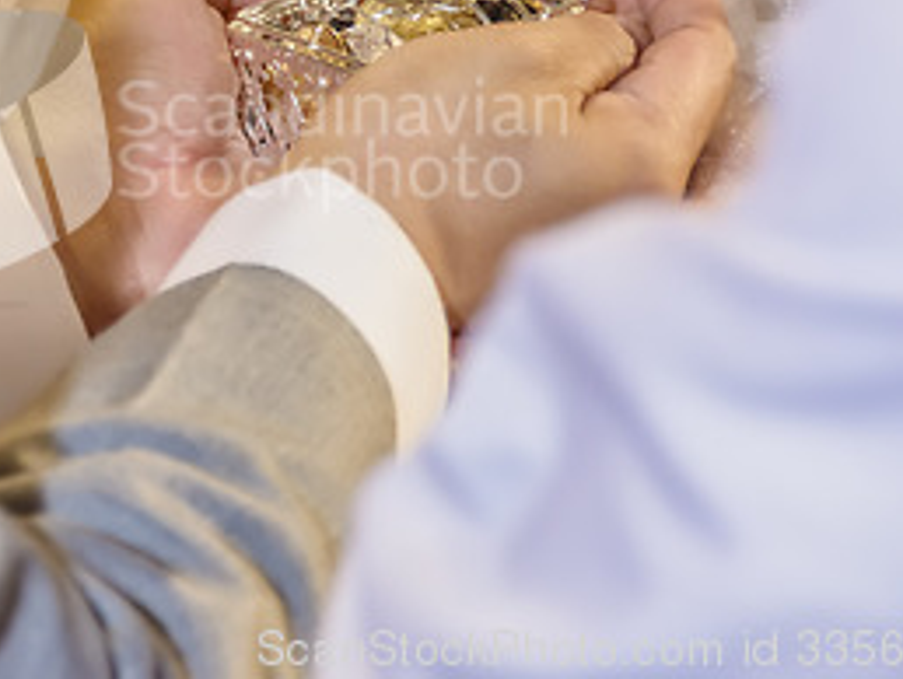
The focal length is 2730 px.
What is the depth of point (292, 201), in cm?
72.1
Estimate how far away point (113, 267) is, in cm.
93.5
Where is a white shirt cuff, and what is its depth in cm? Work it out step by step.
Location: (344, 274)
Edge pixels: (243, 194), (446, 369)
Size in the image = √((446 − 243)² + (369 − 194)²) = 268 px
True size ≈ 7.0 cm
Distance from the camera = focal length × true size / size in the image = 2730 × 7.0 / 268 = 71.3 cm
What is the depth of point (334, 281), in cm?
70.4
